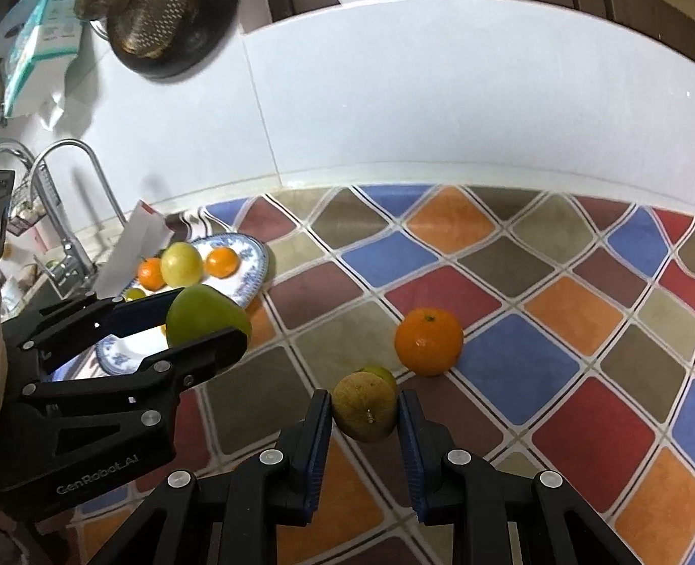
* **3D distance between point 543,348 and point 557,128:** 23 cm
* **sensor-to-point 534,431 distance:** 14 cm
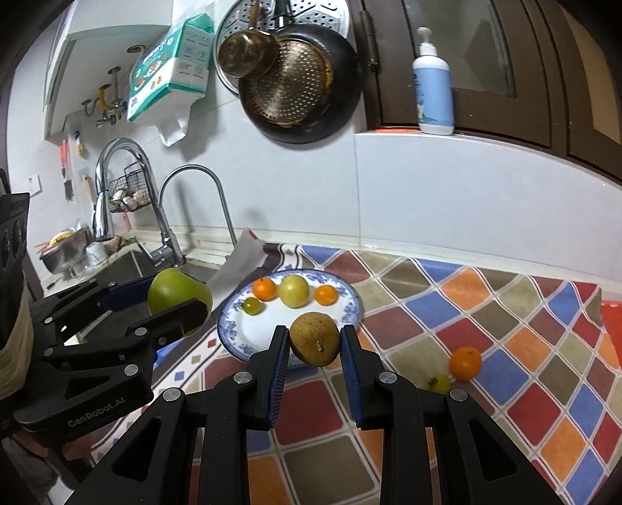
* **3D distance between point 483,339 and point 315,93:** 43 cm
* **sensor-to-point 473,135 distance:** 31 cm
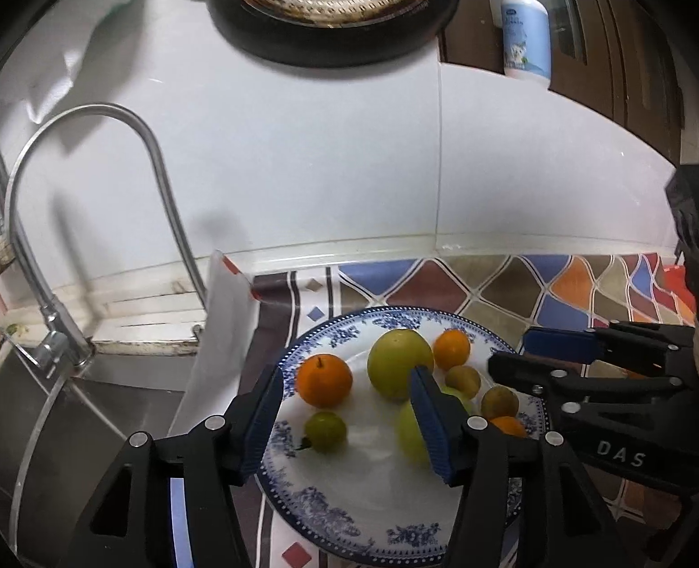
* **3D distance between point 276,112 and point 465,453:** 27 cm
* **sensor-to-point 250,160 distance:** 24 cm
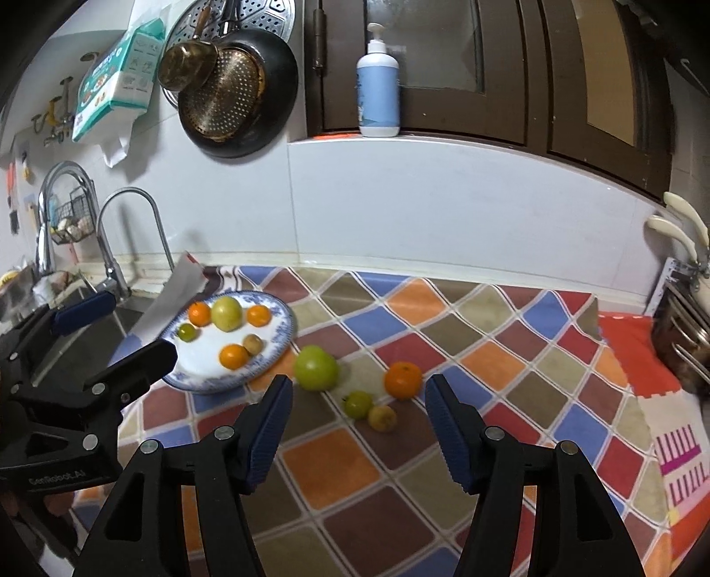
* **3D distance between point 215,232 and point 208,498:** 52 cm
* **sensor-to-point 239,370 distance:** 30 cm
